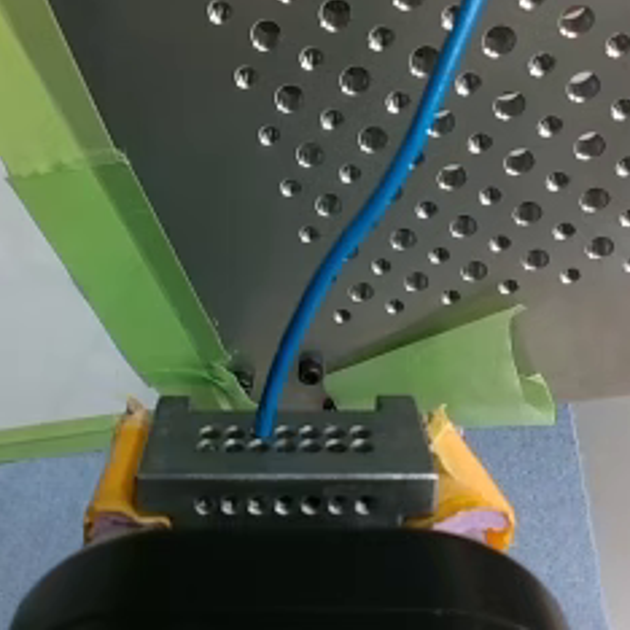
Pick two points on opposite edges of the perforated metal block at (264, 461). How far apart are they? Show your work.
True size: about 3.9 cm
Edge pixels: (144, 461), (432, 461)
Apparent size = 432 - 144 = 288 px
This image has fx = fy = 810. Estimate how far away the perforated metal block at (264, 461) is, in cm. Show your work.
Depth = focal length * true size / apparent size = 810 * 3.9 / 288 = 11.0 cm
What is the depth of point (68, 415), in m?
0.378
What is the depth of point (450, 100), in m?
0.237
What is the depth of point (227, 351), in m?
0.328
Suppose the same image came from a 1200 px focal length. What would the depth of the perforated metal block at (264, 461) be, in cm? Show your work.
Depth = focal length * true size / apparent size = 1200 * 3.9 / 288 = 16.2 cm
